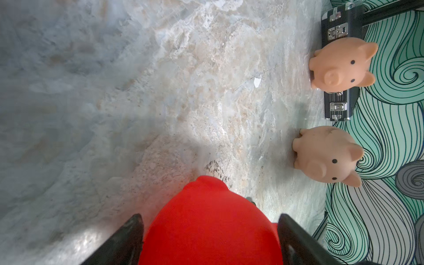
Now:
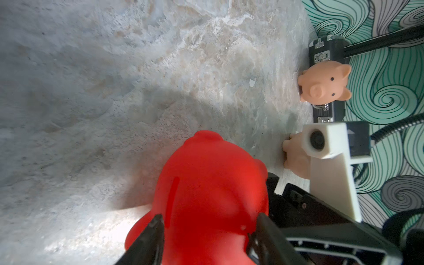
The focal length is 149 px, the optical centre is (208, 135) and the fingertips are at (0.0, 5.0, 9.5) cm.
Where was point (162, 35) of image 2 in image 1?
[128, 46]
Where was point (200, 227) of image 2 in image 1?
out of view
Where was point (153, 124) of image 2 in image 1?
[131, 174]
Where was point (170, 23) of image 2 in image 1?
[139, 24]
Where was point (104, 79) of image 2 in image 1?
[42, 136]
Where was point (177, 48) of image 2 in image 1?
[153, 60]
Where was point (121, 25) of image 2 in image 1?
[56, 44]
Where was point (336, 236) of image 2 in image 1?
out of view
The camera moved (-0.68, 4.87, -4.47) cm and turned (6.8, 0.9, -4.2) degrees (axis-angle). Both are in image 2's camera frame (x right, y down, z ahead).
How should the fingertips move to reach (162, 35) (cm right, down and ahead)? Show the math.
In image 1: (128, 46)
Lens distortion: small, but non-square pixels can throw off triangulation
Depth ≈ 16.1 cm
Right of the camera ≈ -5.0 cm
Down from the camera ≈ -10.1 cm
Offset = (right, down, depth) - fingertips = (-5.0, -10.1, 16.1) - (0.0, 5.0, 9.5) = (-5.0, -15.1, 6.6) cm
Between the fingers? no
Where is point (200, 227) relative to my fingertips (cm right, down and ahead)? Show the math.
In image 1: out of view, so can't triangulate
Depth ≈ 9.2 cm
Right of the camera ≈ -0.5 cm
Down from the camera ≈ 5.3 cm
Offset = (right, down, depth) - fingertips = (-0.5, 5.3, 9.2) - (0.0, 5.0, 9.5) = (-0.5, 0.3, -0.3) cm
Between the fingers? yes
